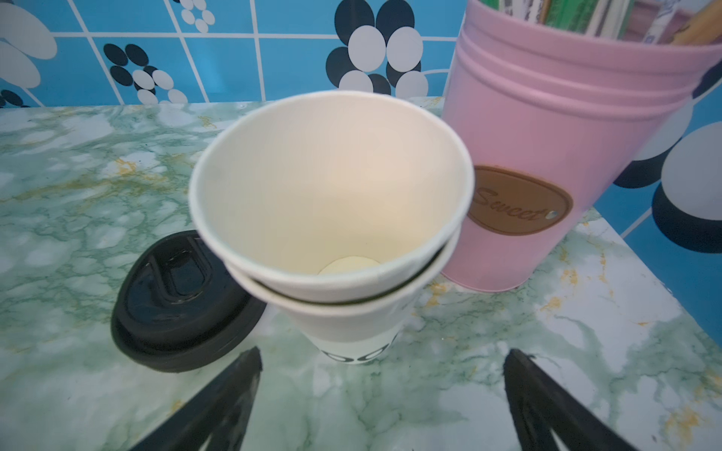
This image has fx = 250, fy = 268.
Operator: Is the loose round black plastic lid at (179, 301) found on the right side of the jaws from the camera's view? Write 1 for yes and 0 for no.
Robot: 0
Operator: The pink metal bucket at (547, 137): lateral and vertical shift needed to align the TCP?
Robot: Right: 6.9 cm, then up: 6.9 cm.
Operator: distance camera the loose round black plastic lid at (179, 301)
Robot: 14.9 cm.
